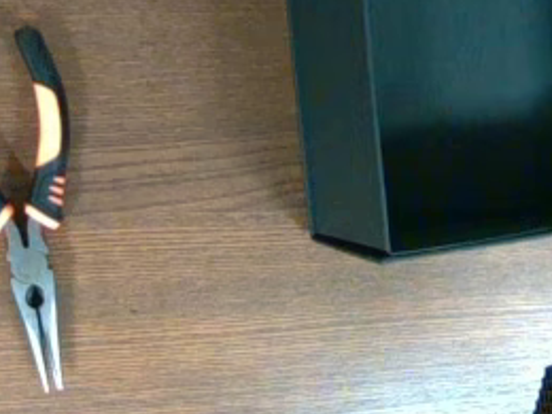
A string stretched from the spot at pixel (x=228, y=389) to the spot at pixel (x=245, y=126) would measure 13 cm.
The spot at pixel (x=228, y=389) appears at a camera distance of 35 cm.
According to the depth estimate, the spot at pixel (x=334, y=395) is 36 cm from the camera.
